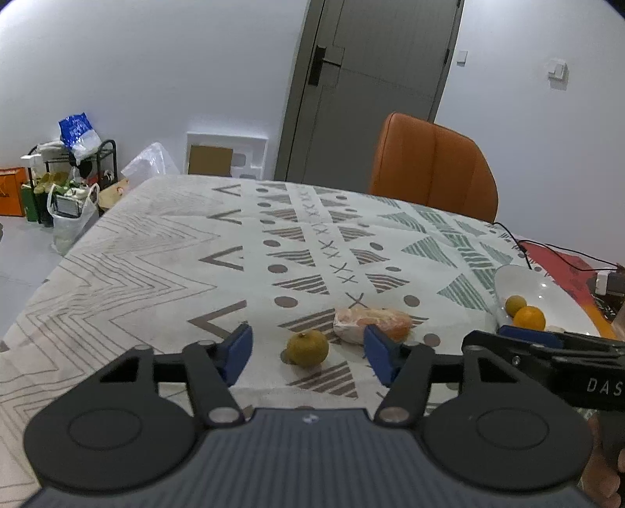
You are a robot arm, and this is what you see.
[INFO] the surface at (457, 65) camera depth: 123.6 cm
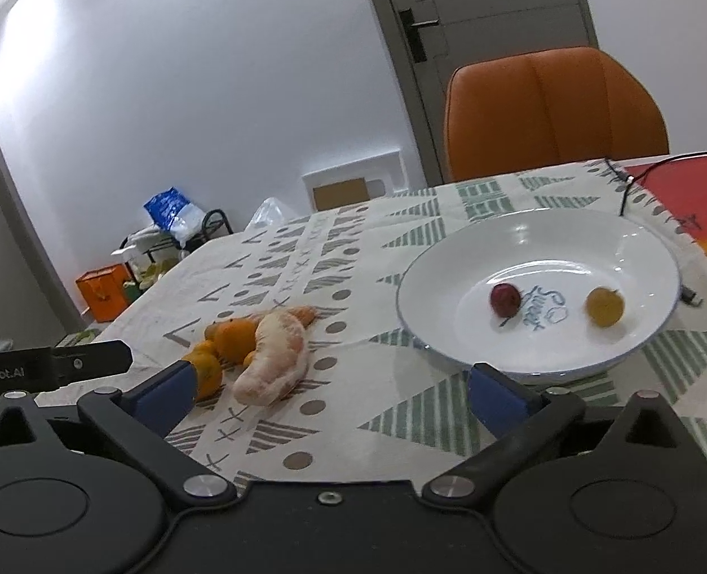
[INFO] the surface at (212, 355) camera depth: 35.5 cm
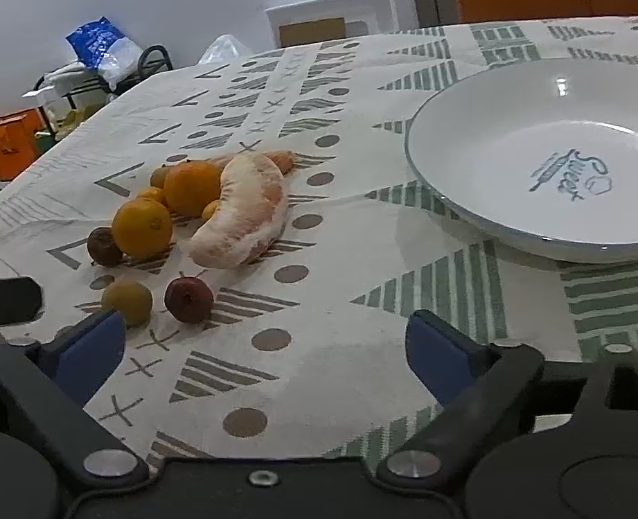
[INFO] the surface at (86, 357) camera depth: 11.0 cm
